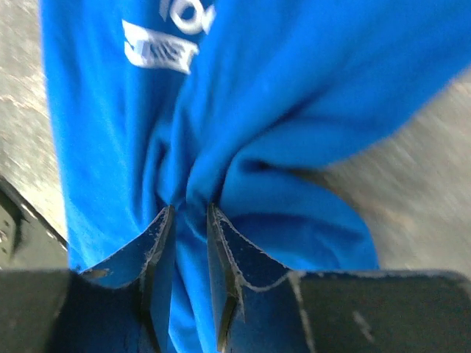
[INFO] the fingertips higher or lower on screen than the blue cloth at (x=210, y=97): lower
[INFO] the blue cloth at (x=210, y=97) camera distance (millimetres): 137
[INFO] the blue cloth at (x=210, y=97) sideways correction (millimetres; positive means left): -8
